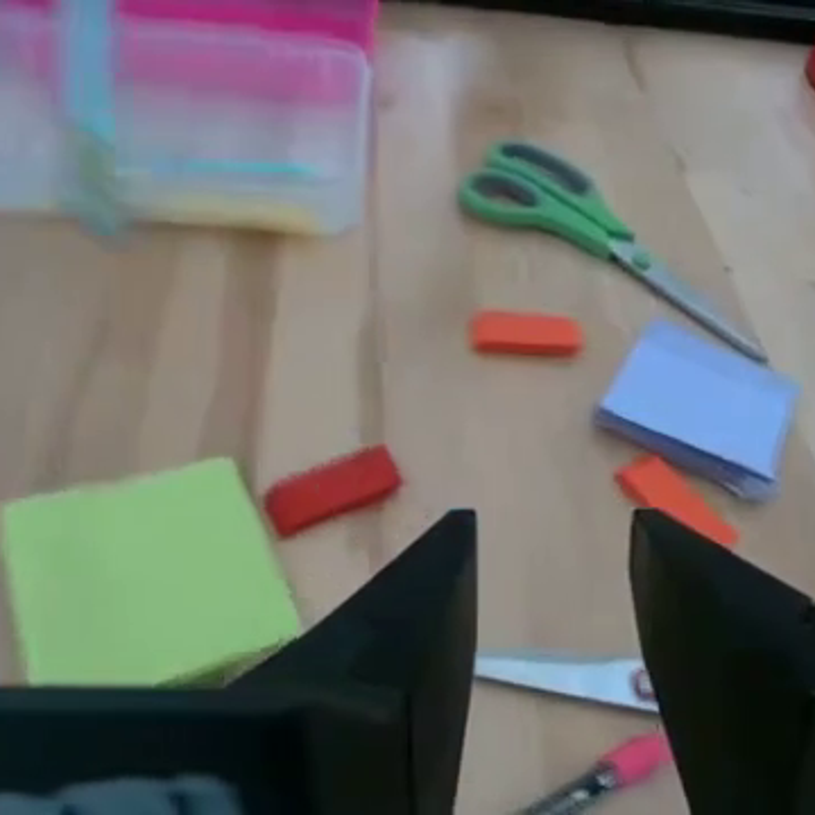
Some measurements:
Query: Turn the image a quarter turn counterclockwise. Which of the orange block at x=505, y=331 or the red block at x=345, y=485 would then be further left?
1: the orange block
2: the red block
Result: 1: the orange block
Query: Which side of the red block at x=345, y=485 would I tap, left or right as seen in the image, to move it closer to the orange block at x=505, y=331?
1: left
2: right
Result: 1: left
Query: If you average the pixel positions of the red block at x=345, y=485 and the orange block at x=505, y=331, is the result to the left or right of the red block at x=345, y=485?
1: left
2: right
Result: 2: right
